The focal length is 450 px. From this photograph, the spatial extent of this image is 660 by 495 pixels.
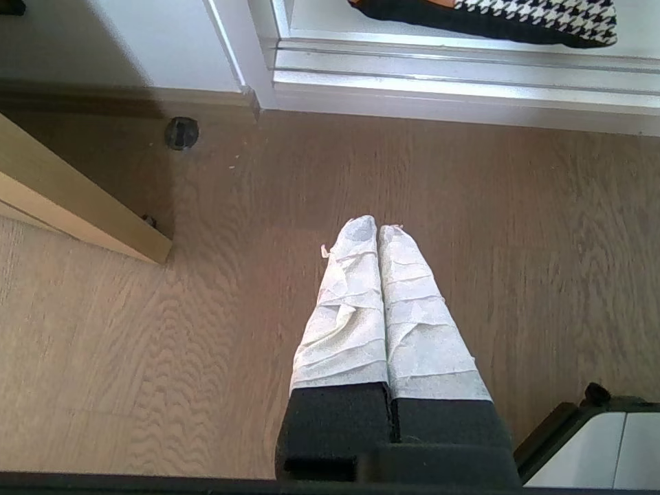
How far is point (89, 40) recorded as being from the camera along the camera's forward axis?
662 millimetres

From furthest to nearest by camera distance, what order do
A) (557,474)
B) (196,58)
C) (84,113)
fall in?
(84,113), (196,58), (557,474)

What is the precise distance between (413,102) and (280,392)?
20.83 inches

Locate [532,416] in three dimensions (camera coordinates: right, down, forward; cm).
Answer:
(30.4, 25.4, 66.5)

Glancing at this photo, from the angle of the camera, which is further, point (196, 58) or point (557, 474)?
point (196, 58)

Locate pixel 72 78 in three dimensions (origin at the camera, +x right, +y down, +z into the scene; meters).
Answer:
(-0.435, -0.285, 0.756)

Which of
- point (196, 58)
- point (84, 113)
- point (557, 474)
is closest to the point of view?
point (557, 474)

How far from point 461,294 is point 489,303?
0.045m

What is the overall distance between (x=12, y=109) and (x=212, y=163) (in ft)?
1.348

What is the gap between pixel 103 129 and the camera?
830mm

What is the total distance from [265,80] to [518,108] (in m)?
0.429

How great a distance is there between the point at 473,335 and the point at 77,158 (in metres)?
0.758

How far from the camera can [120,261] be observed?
76.1 centimetres

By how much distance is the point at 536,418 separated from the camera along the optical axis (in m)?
0.664

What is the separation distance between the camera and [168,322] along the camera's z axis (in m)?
0.731

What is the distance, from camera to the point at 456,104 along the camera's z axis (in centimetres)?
76.8

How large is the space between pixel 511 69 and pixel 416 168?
223 mm

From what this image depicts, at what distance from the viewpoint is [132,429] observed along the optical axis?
69.1cm

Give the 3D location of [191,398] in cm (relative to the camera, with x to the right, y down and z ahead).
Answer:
(-21.7, 23.7, 69.8)

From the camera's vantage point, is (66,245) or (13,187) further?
(66,245)

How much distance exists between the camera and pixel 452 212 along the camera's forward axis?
75.8 cm

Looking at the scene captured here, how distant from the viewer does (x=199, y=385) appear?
0.703 metres

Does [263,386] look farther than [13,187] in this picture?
Yes
